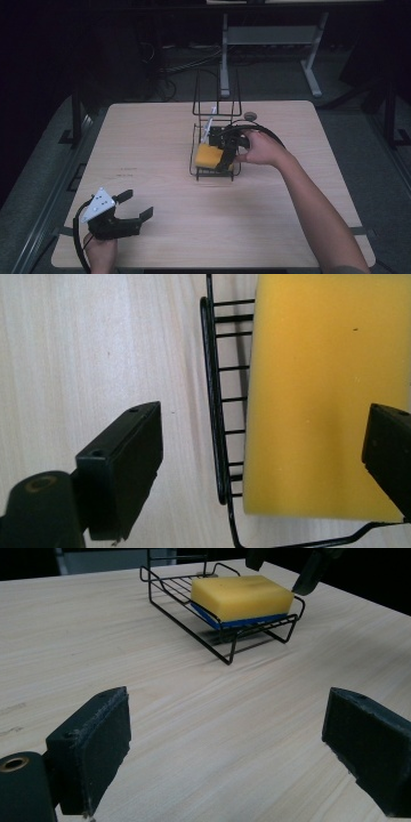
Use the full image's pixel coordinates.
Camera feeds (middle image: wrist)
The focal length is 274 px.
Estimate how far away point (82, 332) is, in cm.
18.2
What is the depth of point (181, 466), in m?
0.185
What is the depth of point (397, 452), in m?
0.078
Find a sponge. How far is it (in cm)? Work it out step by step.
Pixel: (328, 391)
Opposite edges: (250, 387), (409, 398)
Apparent size = sqrt((409 - 250)^2 + (398 - 387)^2) = 159 px
Physical size: about 7.0 cm
Depth = focal length * physical size / apparent size = 274 * 7.0 / 159 = 12.1 cm
